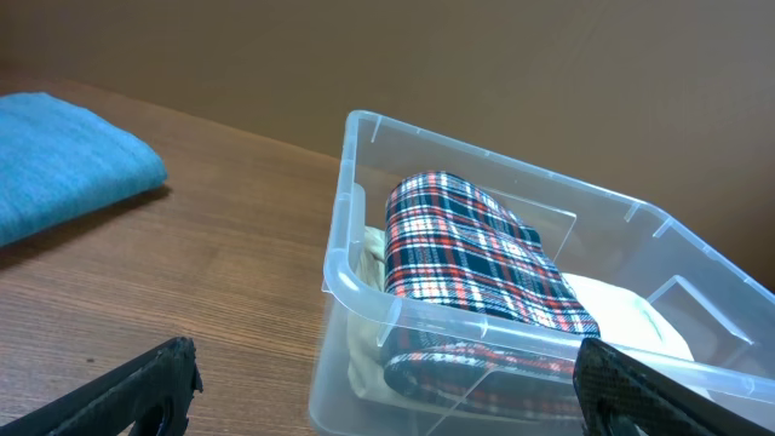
What's the forward offset of the plaid cloth at [478, 248] from the fingertips along the tool axis? Answer in a sentence.
In the pointing direction, the distance still to close between the jaws and the plaid cloth at [478, 248] is 0.199m.

Horizontally speaking, is the plaid cloth at [478, 248] right of the tool tip?
Yes

